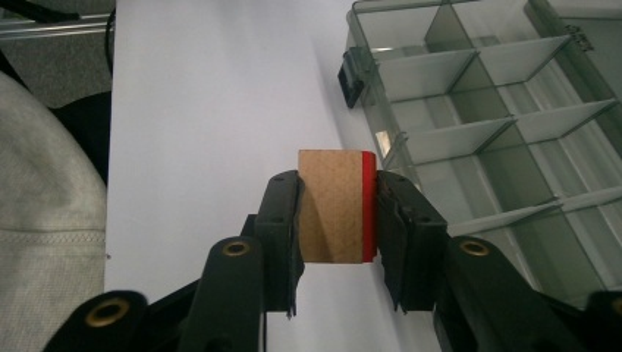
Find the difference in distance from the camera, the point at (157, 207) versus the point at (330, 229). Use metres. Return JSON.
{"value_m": 0.091}
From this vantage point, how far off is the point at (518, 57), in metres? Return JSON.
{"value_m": 0.201}
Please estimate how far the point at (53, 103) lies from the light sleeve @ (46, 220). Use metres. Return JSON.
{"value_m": 0.982}
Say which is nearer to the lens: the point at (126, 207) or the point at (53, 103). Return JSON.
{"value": "point at (126, 207)"}
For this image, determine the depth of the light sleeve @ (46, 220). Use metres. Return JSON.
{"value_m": 0.210}
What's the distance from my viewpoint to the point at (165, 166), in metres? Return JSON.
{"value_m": 0.194}
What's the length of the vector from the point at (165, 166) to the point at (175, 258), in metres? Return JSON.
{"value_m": 0.057}
